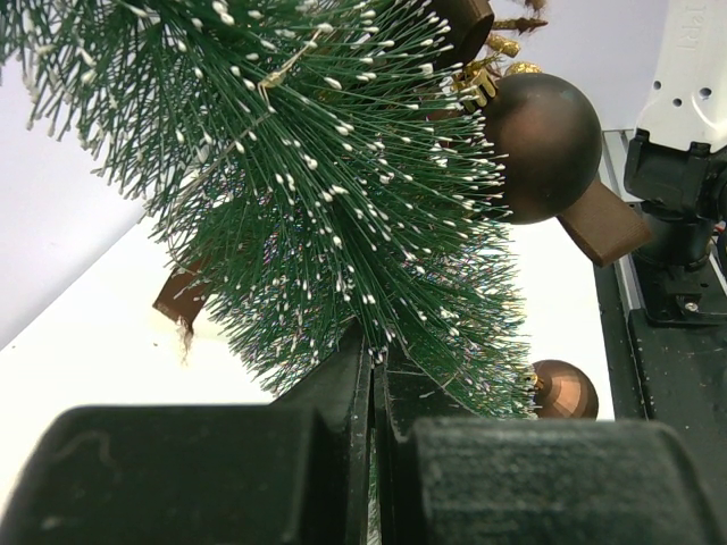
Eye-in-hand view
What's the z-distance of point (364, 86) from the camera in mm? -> I'd estimate 103 mm.
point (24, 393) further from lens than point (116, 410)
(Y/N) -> Y
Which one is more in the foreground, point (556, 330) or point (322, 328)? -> Point (322, 328) is closest.
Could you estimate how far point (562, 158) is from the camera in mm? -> It's about 131 mm away.
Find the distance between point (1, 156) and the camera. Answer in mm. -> It's roughly 565 mm from the lens.
